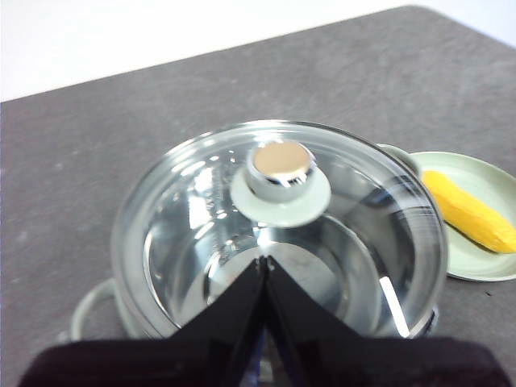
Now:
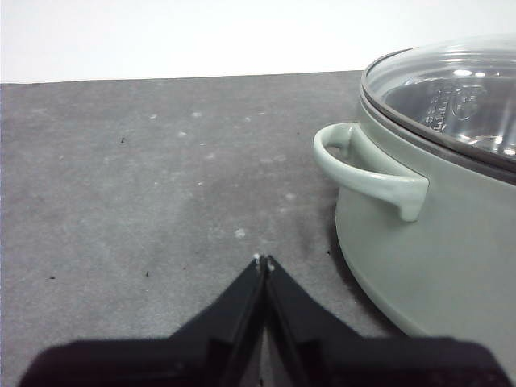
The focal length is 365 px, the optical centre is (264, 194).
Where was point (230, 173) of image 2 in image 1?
[46, 257]
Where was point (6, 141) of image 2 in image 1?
out of view
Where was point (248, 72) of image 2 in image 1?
[54, 85]
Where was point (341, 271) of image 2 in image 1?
hidden
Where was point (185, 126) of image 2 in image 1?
out of view
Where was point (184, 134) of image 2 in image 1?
out of view
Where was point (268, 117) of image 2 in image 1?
[81, 158]
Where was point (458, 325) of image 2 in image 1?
out of view
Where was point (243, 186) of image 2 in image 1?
[62, 272]
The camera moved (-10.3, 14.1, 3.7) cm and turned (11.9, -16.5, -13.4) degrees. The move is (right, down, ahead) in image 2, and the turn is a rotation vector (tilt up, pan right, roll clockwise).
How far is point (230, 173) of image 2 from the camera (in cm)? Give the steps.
Same point in image 1: (46, 257)
Lens distortion: small
Corrected for the turn = (46, 257) rotated by (-11.9, 16.5, 13.4) degrees = (148, 288)
Parallax in y = 288 - 173 = 115 px
Pixels from centre = 288 - 194 = 94 px
Depth = (focal length * move down - pixels from centre * move ahead) / parallax = (365 * 14.1 - 94 * 3.7) / 115 = (5146.5 - 347.8) / 115 = 4798.7 / 115 = 41.7 cm
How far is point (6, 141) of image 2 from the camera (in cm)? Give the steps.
Same point in image 1: out of view, so can't triangulate
Depth ≈ 49.2 cm
